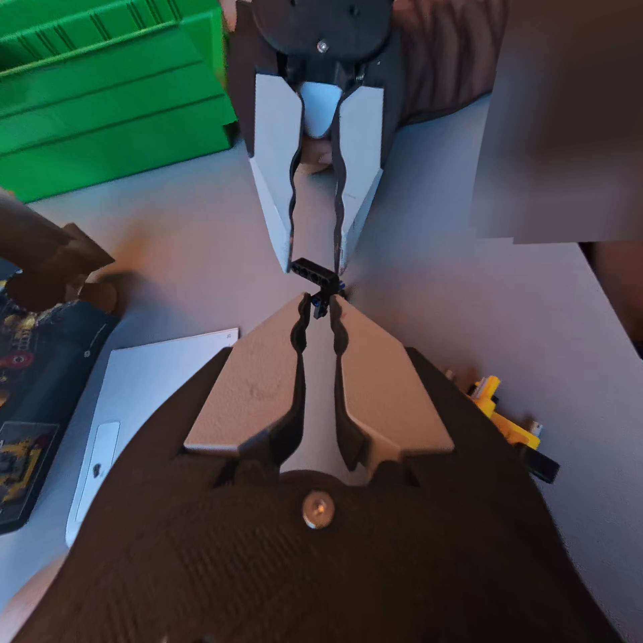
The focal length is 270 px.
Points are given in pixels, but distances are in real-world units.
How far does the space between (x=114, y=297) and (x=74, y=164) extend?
172 mm

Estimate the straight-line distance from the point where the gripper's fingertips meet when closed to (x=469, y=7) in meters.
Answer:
0.284

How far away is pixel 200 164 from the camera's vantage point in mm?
293

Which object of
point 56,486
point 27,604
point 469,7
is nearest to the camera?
point 27,604

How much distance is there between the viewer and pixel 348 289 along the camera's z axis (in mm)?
203

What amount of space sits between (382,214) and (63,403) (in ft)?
0.903

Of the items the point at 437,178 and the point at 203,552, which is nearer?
the point at 203,552

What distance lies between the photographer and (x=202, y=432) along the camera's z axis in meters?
0.067

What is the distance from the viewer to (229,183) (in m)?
0.273

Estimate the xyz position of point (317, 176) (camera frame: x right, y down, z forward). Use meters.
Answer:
(-0.003, -0.139, 0.259)

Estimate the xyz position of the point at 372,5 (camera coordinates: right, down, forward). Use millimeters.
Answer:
(26, -162, 138)

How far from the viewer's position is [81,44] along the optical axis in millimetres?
334

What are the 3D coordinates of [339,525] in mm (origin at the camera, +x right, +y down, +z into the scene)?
(3, 36, 48)

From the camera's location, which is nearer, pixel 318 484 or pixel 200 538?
pixel 200 538

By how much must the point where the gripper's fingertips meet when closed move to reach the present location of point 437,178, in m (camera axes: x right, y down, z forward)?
(0.101, -0.110, 0.083)

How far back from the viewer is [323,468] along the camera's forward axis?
0.511ft

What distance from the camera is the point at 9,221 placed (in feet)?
0.514

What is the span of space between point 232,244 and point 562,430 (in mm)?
261

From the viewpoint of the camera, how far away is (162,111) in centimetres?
25.0

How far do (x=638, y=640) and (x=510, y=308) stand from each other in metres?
0.156

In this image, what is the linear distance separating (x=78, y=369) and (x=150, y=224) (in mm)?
148

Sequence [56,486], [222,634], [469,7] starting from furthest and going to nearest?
[469,7], [56,486], [222,634]

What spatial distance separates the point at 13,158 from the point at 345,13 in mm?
336

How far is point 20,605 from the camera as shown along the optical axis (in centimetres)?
12.3

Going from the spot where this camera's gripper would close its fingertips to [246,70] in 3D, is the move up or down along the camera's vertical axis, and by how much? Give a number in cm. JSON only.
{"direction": "up", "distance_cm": 11.5}

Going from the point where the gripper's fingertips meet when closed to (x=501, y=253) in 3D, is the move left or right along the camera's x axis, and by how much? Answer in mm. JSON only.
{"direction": "right", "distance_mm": 132}

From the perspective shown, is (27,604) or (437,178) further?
(437,178)
